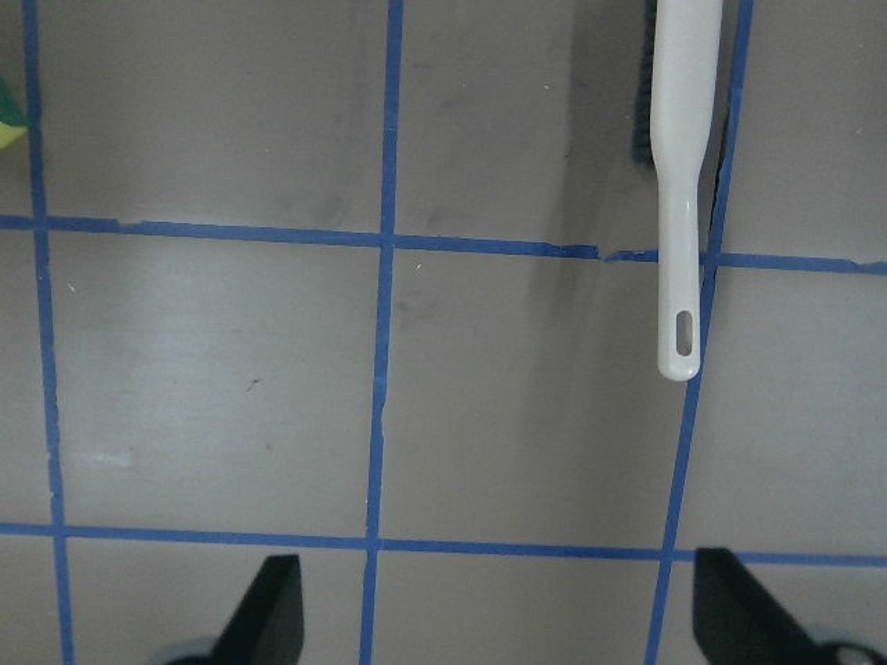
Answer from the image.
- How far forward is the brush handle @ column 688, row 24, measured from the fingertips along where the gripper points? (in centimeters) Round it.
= 25
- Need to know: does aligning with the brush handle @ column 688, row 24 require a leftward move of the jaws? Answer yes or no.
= no
